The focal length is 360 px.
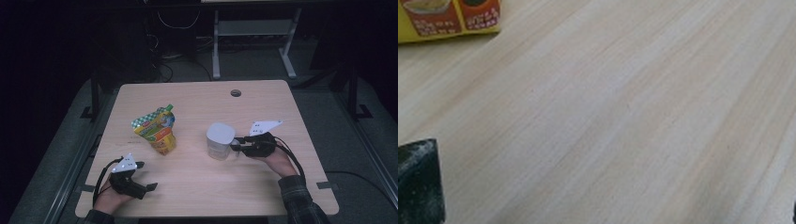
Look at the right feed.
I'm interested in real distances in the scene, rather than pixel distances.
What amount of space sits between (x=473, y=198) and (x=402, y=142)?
0.034m

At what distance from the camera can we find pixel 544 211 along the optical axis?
11.8cm

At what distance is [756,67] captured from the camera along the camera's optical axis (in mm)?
166

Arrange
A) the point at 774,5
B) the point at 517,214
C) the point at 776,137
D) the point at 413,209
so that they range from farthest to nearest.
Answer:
the point at 774,5, the point at 776,137, the point at 517,214, the point at 413,209

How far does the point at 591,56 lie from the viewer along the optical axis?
0.523 feet

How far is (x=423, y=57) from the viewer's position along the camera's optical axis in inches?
5.87

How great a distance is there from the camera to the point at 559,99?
0.144 meters

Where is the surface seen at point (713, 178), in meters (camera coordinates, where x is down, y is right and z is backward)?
(0.024, 0.042, -0.132)

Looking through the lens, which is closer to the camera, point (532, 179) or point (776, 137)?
point (532, 179)

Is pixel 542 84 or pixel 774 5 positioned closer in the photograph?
pixel 542 84

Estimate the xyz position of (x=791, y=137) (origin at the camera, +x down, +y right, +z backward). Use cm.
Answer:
(1.0, 7.7, -14.5)

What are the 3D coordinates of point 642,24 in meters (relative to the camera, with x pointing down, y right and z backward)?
(-0.041, 0.022, -0.174)

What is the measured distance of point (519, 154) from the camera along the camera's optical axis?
12.9cm

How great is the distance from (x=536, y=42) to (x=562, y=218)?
8.0 cm

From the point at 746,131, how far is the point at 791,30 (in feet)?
0.233

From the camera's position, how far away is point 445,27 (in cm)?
13.9

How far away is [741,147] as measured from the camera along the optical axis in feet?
0.460

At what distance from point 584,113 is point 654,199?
1.67 inches

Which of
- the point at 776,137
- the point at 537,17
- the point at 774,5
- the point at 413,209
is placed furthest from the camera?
the point at 774,5

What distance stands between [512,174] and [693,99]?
3.10 inches

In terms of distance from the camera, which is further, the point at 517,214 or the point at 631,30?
the point at 631,30

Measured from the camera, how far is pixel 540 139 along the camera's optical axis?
0.437 feet

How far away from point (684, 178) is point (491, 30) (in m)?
0.097
